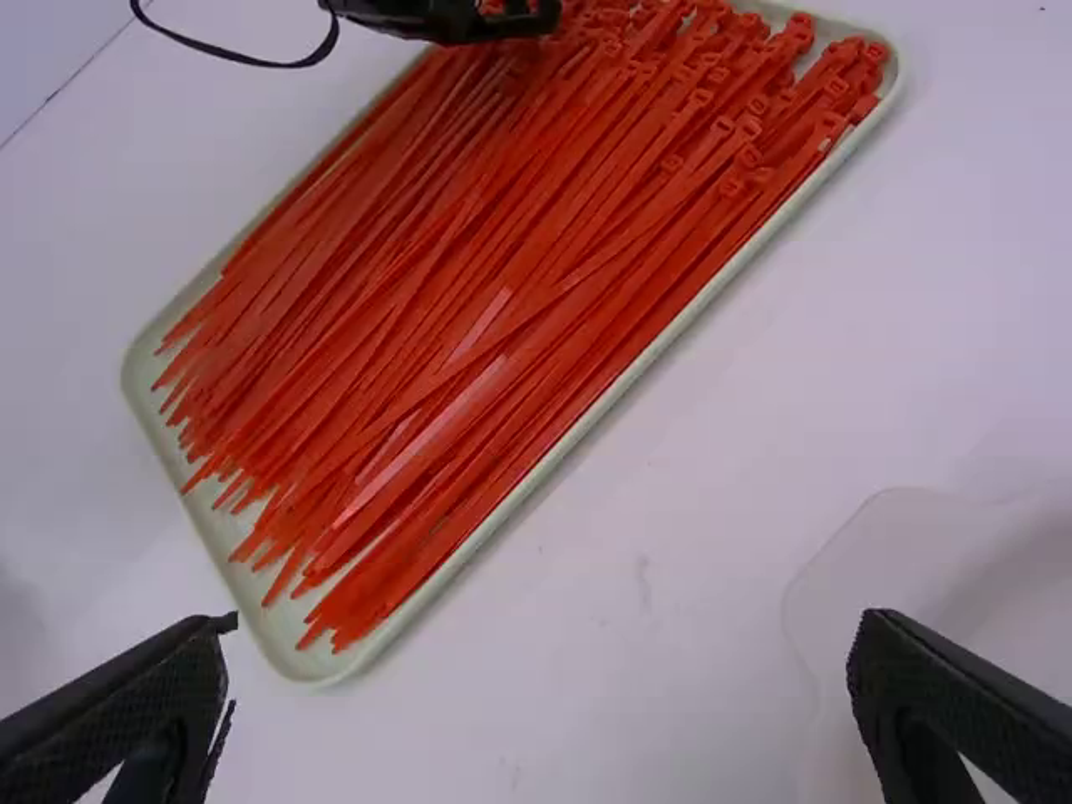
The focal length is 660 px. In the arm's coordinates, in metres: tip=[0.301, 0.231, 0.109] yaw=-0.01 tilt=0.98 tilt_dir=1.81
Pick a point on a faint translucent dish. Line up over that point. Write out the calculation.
Faint translucent dish: pixel (913, 561)
Where the gripper would land: (699, 705)
Gap right in the picture ≈ 0.066 m
Gap up in the picture ≈ 0.031 m
Picture right, in the arm's axes = (cos(yaw), sin(yaw)) = (cos(-0.01), sin(-0.01)) = (1.000, -0.010)
Picture up, in the arm's axes = (-sin(yaw), cos(yaw)) = (0.010, 1.000)
Move = gap right * picture right + gap up * picture up = 0.066 * (1.000, -0.010) + 0.031 * (0.010, 1.000) = (0.066, 0.030) m
Goal = tip + move = (0.301, 0.231) + (0.066, 0.030) = (0.367, 0.261) m
Distance to move = sqrt(0.066^2 + 0.030^2) = 0.072 m
Lined up already (within 0.02 m)? 0.072 >= 0.02, so no
